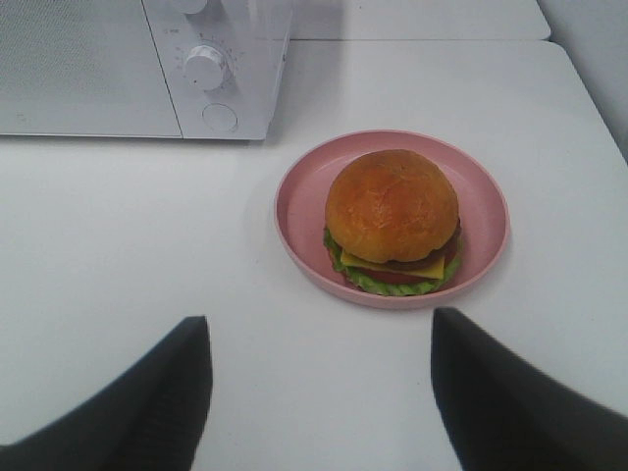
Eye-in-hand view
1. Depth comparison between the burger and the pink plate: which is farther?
the pink plate
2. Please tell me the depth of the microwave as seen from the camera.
about 46.9 cm
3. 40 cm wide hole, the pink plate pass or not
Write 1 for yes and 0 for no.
1
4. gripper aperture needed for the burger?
about 10.2 cm
